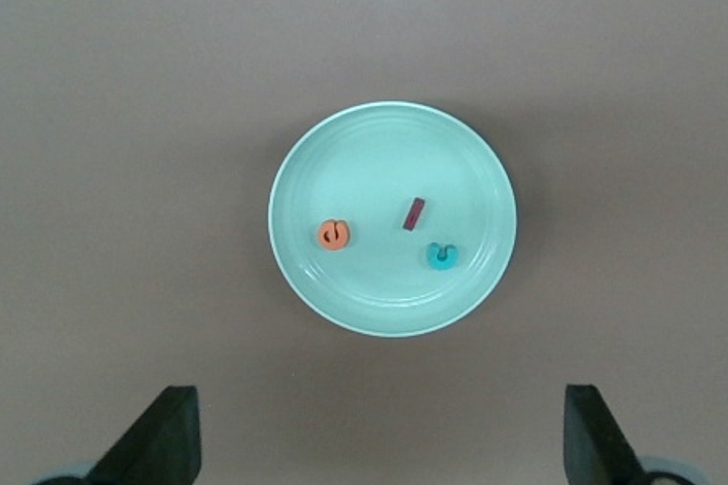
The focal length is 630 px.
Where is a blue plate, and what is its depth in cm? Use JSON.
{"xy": [359, 169], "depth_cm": 50.7}
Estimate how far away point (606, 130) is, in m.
0.51
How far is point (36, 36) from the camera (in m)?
0.48
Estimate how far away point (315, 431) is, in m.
0.57
